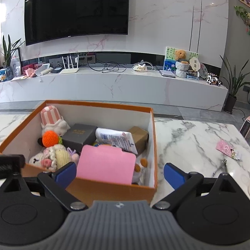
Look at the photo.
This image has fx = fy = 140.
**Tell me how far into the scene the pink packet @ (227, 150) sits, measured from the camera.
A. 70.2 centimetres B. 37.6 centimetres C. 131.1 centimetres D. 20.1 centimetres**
B

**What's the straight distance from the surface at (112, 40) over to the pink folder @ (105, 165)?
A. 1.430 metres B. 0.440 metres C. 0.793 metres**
A

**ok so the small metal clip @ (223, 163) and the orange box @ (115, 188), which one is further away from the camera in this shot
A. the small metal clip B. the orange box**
A

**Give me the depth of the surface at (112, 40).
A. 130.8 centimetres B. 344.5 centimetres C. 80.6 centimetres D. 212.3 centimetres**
A

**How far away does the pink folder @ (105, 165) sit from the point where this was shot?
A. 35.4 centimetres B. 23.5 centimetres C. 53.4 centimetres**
B

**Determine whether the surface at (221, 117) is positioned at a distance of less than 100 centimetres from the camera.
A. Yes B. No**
B

